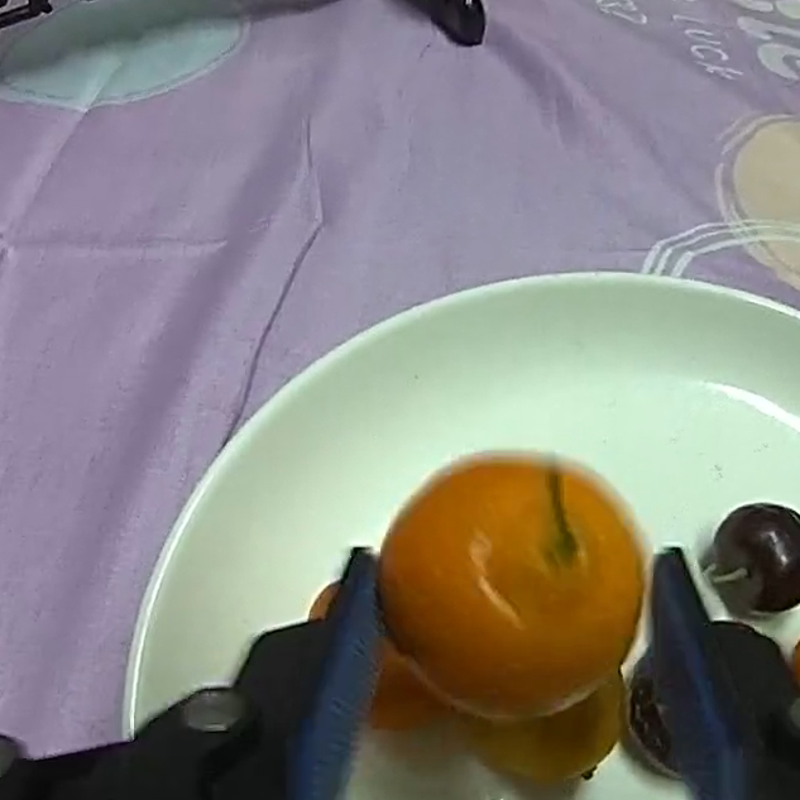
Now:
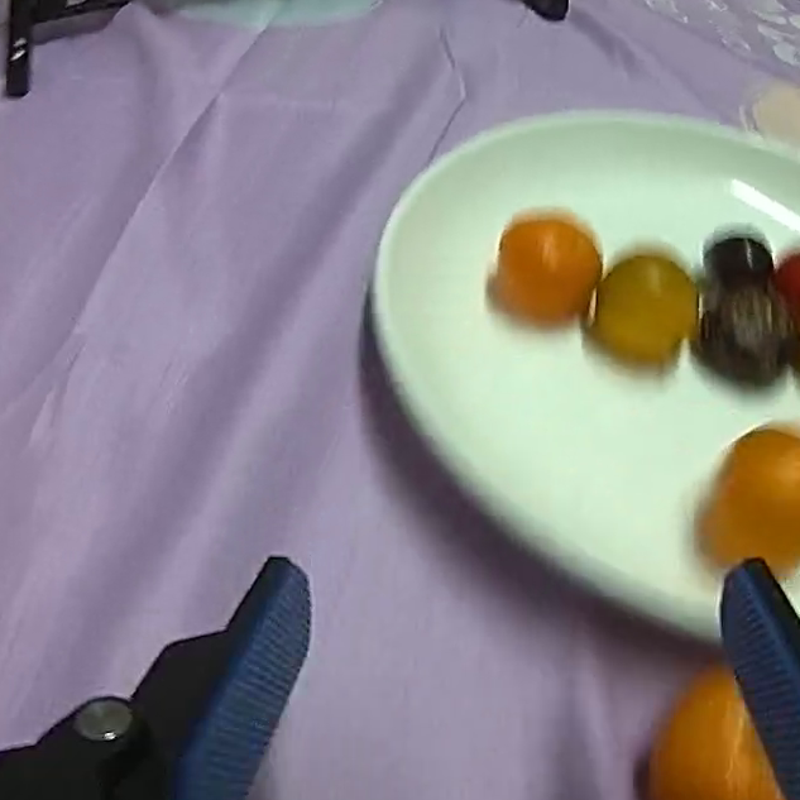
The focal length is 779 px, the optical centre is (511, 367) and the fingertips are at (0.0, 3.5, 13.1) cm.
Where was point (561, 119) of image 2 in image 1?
[449, 297]
